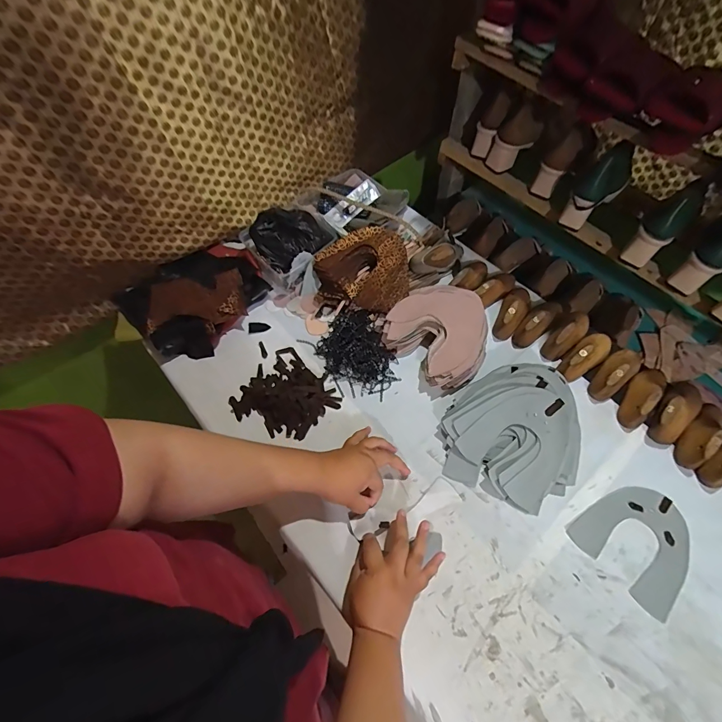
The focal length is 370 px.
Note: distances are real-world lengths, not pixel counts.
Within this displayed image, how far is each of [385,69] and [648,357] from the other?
92.5 cm

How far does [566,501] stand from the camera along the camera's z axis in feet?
1.979

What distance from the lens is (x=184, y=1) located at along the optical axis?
21.53 inches

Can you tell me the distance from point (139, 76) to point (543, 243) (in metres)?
1.015

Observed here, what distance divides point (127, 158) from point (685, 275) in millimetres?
988

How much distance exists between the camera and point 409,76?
0.916 meters

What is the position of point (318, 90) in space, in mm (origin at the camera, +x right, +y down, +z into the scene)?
(-89, -571, 791)

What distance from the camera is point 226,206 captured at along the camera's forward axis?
0.818m

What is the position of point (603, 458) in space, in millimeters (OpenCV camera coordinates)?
(411, 166, 636)

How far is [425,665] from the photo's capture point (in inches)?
19.27

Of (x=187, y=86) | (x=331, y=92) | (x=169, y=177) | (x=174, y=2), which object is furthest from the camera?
(x=331, y=92)

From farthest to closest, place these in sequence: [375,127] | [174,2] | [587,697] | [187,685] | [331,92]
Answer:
[375,127] > [331,92] > [174,2] > [587,697] > [187,685]

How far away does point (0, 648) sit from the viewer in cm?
16.7

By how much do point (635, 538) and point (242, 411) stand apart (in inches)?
26.23

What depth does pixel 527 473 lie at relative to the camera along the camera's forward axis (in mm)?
595

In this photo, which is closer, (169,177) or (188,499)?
(188,499)

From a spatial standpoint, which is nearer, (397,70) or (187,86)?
(187,86)

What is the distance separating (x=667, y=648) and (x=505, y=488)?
28.1cm

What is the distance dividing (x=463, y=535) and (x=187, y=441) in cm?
42.5

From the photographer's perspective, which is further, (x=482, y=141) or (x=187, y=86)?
(x=482, y=141)

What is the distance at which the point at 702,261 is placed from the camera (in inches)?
25.17

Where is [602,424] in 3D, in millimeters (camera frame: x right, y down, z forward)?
(428, 113, 663)

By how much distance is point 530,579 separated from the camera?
54.8cm
